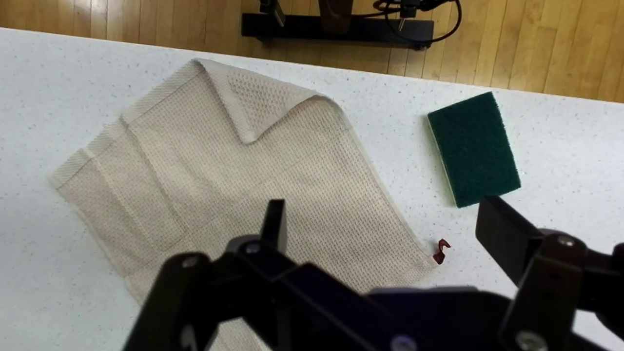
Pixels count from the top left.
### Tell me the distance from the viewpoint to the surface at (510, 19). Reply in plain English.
The depth of the surface at (510, 19) is 1.163 m.

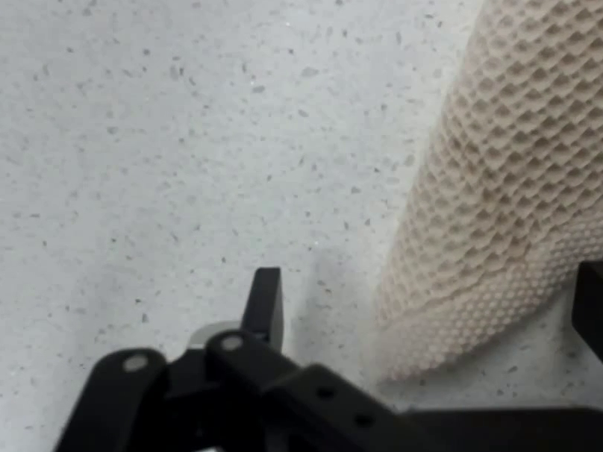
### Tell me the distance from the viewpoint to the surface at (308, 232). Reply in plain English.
The depth of the surface at (308, 232) is 0.187 m.

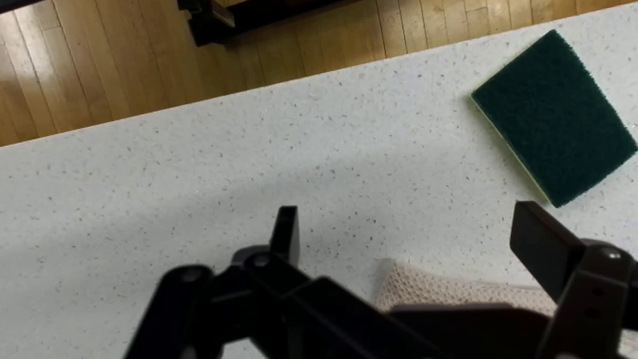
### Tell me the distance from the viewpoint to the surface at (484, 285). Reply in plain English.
The depth of the surface at (484, 285) is 0.323 m.

